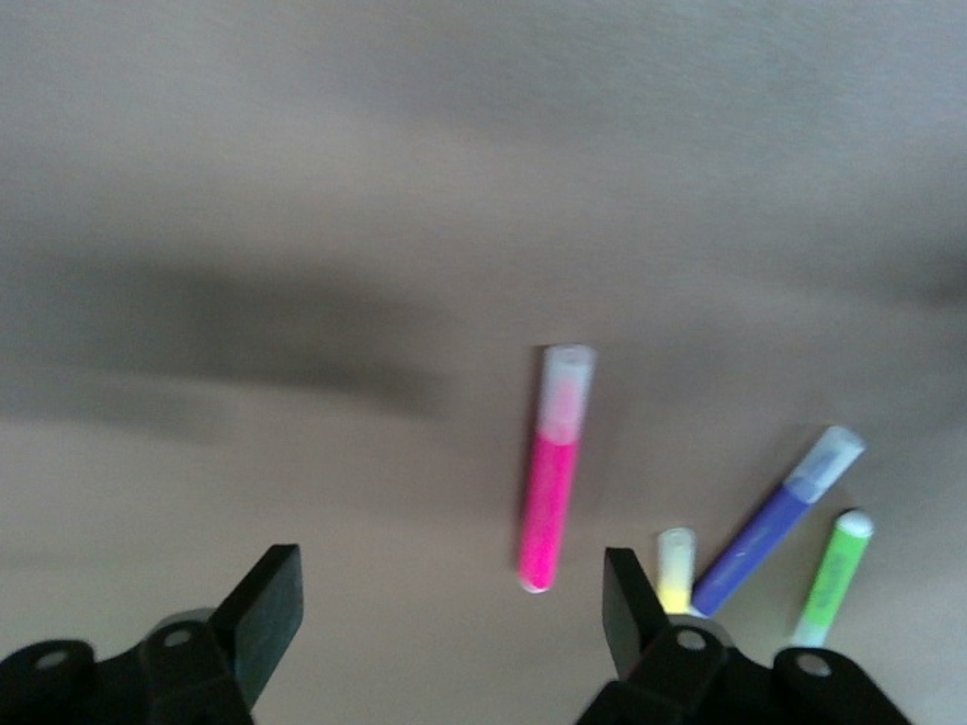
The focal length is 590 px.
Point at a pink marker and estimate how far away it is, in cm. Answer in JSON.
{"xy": [568, 363], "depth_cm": 20.4}
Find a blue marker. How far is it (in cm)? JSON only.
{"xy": [837, 446], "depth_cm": 25.0}
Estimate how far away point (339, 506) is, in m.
0.233
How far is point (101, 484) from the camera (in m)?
0.207
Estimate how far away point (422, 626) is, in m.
0.294
